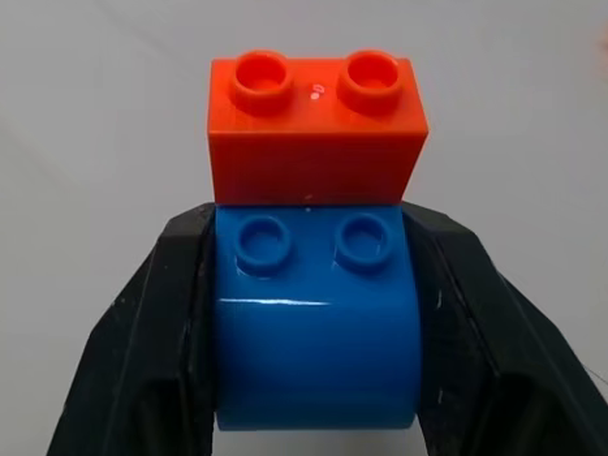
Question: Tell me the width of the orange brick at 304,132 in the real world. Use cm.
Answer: Something like 3.1 centimetres.

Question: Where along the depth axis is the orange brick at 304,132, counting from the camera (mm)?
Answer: Depth: 74 millimetres.

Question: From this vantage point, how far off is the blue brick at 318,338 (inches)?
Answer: 2.8 inches, roughly.

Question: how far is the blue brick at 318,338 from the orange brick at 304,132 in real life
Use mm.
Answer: Somewhere around 29 millimetres.

